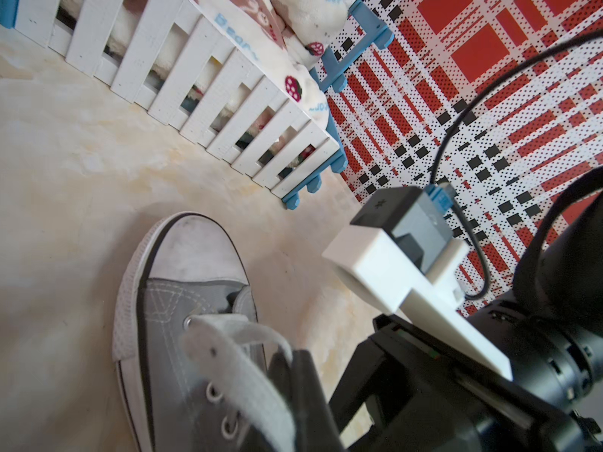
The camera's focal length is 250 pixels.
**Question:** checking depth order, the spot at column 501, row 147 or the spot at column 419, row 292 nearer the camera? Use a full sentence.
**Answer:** Of the spot at column 501, row 147 and the spot at column 419, row 292, nearest the camera position is the spot at column 419, row 292.

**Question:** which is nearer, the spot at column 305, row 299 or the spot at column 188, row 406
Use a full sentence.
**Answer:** Between the spot at column 305, row 299 and the spot at column 188, row 406, the one more in the foreground is the spot at column 188, row 406.

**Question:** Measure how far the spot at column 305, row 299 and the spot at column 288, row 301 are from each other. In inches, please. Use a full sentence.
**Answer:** The real-world distance between the spot at column 305, row 299 and the spot at column 288, row 301 is approximately 1.1 inches.

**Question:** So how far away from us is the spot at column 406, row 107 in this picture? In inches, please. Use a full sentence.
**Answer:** The depth of the spot at column 406, row 107 is 22.6 inches.

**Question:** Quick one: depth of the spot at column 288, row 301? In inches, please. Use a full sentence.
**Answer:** The distance from the camera to the spot at column 288, row 301 is 10.1 inches.

